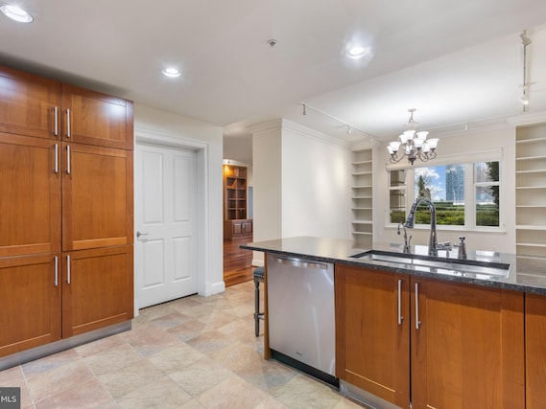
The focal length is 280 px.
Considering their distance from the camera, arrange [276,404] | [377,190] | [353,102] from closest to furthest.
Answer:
[276,404] < [353,102] < [377,190]

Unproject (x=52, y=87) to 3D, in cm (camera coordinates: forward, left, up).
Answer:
(229, 185, 98)

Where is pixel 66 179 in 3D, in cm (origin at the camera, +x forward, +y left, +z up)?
(237, 178, 22)

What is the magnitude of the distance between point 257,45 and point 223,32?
0.90 feet

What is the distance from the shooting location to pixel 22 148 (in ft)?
7.04

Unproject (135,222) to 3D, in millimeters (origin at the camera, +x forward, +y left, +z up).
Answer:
(3288, 1632, -215)

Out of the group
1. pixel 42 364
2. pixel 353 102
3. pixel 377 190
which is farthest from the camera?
pixel 377 190

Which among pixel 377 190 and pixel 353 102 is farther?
pixel 377 190

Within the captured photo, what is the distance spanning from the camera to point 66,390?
189cm

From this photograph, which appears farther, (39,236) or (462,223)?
(462,223)

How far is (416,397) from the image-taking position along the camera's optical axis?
1595mm

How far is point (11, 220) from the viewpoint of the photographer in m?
2.09

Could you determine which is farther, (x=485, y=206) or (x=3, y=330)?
(x=485, y=206)

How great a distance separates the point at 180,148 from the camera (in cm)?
376

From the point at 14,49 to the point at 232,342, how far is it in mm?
2949

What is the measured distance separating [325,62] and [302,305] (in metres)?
1.92

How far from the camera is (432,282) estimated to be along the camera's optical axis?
60.7 inches

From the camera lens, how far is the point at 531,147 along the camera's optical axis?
5133mm

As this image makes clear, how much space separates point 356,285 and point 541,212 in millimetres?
5206

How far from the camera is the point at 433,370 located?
5.06 ft

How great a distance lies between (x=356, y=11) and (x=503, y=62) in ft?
7.25

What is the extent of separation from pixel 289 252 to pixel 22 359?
7.61 feet

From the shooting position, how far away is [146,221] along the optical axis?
11.2 feet
